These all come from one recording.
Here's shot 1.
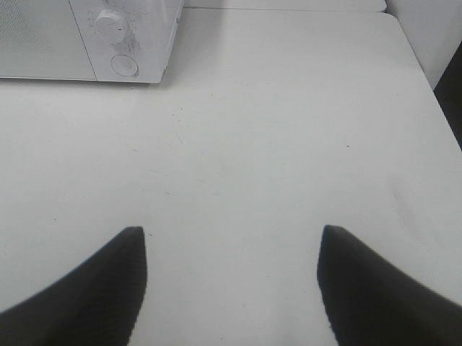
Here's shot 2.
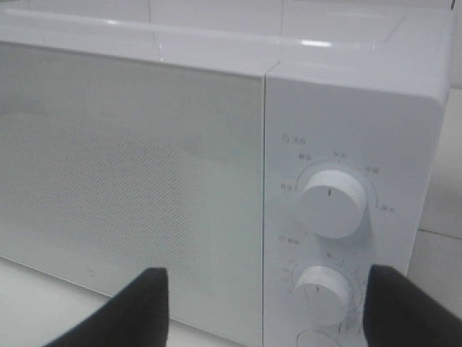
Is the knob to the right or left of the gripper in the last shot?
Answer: Right.
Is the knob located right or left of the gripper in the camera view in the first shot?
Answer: Left.
